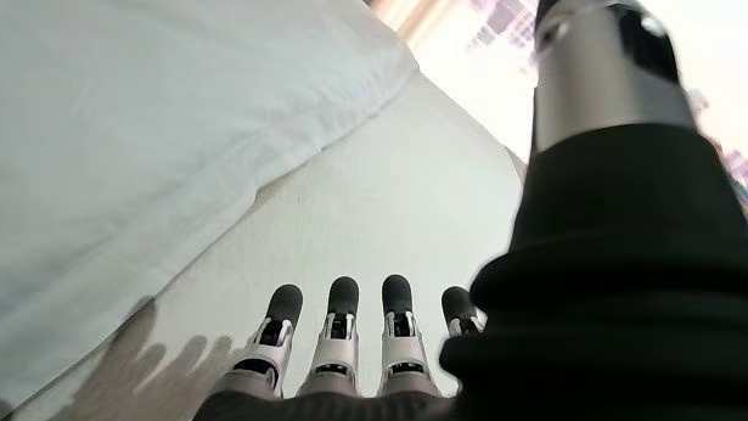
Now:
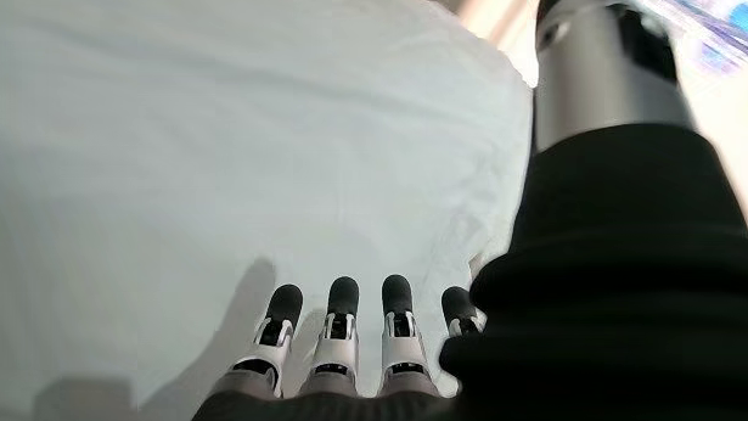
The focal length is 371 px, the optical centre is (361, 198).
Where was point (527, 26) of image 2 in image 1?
[440, 23]
